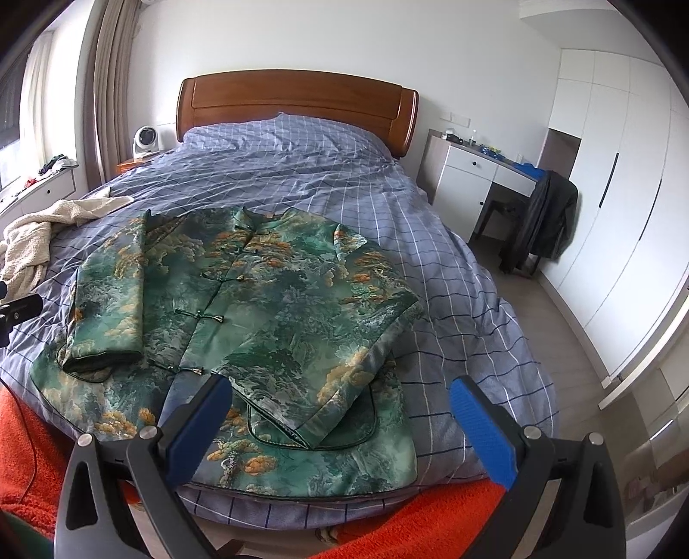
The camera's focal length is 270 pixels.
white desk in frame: True.
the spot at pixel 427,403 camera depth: 30.0 cm.
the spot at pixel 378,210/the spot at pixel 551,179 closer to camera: The spot at pixel 378,210.
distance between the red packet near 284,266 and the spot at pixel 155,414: No red packet in view.
